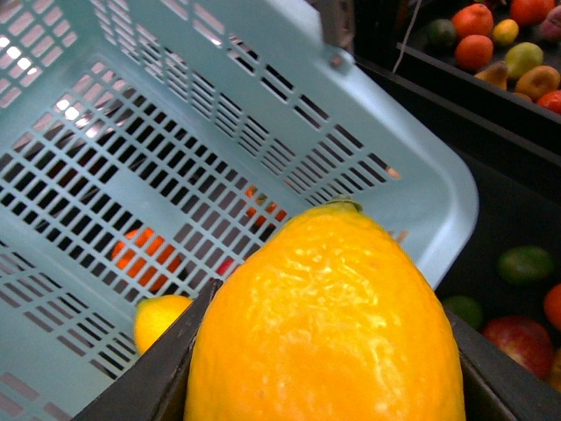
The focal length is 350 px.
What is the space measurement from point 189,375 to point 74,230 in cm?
38.3

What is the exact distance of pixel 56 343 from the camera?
252mm

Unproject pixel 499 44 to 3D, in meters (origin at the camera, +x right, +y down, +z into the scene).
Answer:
(0.555, -0.433, 0.876)

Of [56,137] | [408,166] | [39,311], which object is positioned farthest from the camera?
[56,137]

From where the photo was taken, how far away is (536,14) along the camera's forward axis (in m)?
0.898

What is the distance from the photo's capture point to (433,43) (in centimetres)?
86.9

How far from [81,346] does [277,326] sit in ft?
0.884

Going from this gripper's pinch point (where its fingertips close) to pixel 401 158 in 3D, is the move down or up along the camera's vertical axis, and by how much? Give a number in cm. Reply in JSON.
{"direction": "up", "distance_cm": 5.7}

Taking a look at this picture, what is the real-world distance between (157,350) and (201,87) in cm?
28.6

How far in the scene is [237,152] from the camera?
36.5cm

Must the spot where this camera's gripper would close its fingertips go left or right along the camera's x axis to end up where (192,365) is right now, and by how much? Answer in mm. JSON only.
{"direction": "left", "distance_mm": 25}

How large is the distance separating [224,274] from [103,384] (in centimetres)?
14.5

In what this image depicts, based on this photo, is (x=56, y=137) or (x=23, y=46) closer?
(x=23, y=46)

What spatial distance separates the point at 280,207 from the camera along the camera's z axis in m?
0.372

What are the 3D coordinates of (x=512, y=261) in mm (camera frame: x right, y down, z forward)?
(337, 68, 503)

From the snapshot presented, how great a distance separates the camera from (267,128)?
0.951ft

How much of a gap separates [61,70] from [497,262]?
0.617 metres

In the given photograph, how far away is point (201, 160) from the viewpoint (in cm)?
36.6

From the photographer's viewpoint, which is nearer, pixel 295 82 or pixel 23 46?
pixel 295 82

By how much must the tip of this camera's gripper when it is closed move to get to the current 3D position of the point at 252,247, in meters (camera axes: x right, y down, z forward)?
(-0.037, 0.012, 0.270)

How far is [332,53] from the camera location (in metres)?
0.187

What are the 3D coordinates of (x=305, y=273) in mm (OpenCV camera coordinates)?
(5, 11, 66)

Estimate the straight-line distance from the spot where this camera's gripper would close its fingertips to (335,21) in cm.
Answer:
13.6

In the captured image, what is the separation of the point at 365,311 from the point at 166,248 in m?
0.327

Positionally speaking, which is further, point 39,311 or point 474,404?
point 39,311

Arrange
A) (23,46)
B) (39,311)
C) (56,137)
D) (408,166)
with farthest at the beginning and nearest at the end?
(56,137) → (23,46) → (39,311) → (408,166)

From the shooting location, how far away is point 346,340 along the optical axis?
0.197ft
